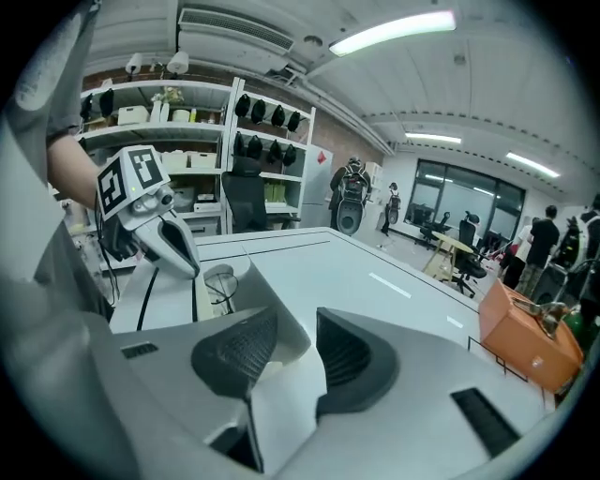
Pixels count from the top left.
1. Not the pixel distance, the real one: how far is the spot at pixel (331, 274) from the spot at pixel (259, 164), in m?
1.270 meters
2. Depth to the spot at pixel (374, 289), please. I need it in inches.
9.4 inches
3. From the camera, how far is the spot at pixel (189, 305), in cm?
15.2 centimeters
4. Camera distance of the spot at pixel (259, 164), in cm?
119.2 centimeters
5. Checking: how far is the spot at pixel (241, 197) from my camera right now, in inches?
43.4 inches
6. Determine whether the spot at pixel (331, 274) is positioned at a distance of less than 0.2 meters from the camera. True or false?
false
